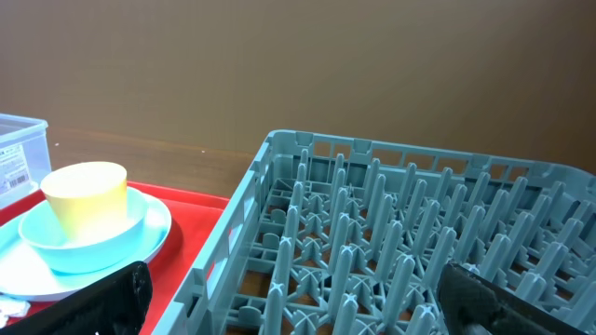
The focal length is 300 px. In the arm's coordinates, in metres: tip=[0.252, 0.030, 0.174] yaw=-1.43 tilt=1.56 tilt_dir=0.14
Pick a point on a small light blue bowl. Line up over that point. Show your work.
Small light blue bowl: pixel (69, 259)
Where the gripper would land: below the picture
Offset right in the picture ≈ -0.206 m
Offset up in the picture ≈ 0.152 m
Picture right, in the arm's axes = (cos(yaw), sin(yaw)) = (cos(-1.43), sin(-1.43)) = (0.140, -0.990)
Picture up, in the arm's axes = (-sin(yaw), cos(yaw)) = (0.990, 0.140)
Move = offset right · picture right + offset up · picture up = -0.206 · (0.140, -0.990) + 0.152 · (0.990, 0.140) = (0.122, 0.225) m
Target = tip + move = (0.252, 0.030) + (0.122, 0.225) = (0.374, 0.255) m
Distance to move = √(0.122² + 0.225²) = 0.256 m
Lined up already (within 0.02 m)? 0.256 ≥ 0.02, so no
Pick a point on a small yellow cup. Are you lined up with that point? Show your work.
Small yellow cup: pixel (84, 187)
Where the gripper would land: below the picture
Offset right in the picture ≈ -0.209 m
Offset up in the picture ≈ 0.197 m
Picture right, in the arm's axes = (cos(yaw), sin(yaw)) = (cos(-1.43), sin(-1.43)) = (0.140, -0.990)
Picture up, in the arm's axes = (-sin(yaw), cos(yaw)) = (0.990, 0.140)
Move = offset right · picture right + offset up · picture up = -0.209 · (0.140, -0.990) + 0.197 · (0.990, 0.140) = (0.166, 0.234) m
Target = tip + move = (0.252, 0.030) + (0.166, 0.234) = (0.418, 0.264) m
Distance to move = √(0.166² + 0.234²) = 0.287 m
Lined up (within 0.02 m)? 0.287 ≥ 0.02, so no
